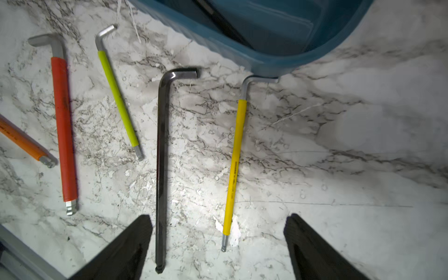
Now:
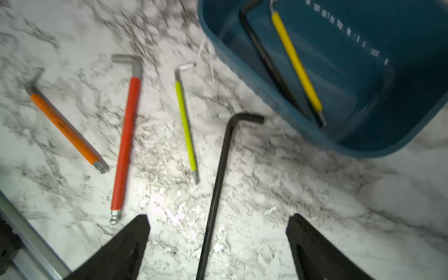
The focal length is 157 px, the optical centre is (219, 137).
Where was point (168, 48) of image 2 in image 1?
[85, 14]
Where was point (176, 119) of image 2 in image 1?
[109, 94]
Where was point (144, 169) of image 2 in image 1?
[90, 155]
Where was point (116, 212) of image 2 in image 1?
[70, 203]
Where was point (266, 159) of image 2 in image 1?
[209, 117]
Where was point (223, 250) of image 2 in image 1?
[180, 223]
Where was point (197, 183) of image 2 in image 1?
[141, 159]
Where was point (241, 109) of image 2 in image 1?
[173, 66]
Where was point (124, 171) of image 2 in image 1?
[69, 161]
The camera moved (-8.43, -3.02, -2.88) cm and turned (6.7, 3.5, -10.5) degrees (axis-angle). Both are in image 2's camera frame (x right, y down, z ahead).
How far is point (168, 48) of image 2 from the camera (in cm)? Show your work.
In image 1: (85, 14)
Lens distortion: small, but non-square pixels can throw off triangulation
Estimated depth ≈ 24.8 cm
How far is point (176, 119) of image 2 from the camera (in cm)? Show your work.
In image 1: (109, 94)
Lens distortion: small
With the camera's turn undone = (109, 94) rotated by (-6.7, -3.5, 10.5) degrees = (106, 91)
Parallax in x = 106 - 176 = -70 px
Pixels from centre = 106 - 219 = -113 px
Depth = (focal length × move right - pixels from centre × move ahead) / parallax = (157 × (-8.43) - (-113) × (-2.88)) / (-70) = (-1323.51 - 325.44) / (-70) = -1648.95 / (-70) = 23.6 cm
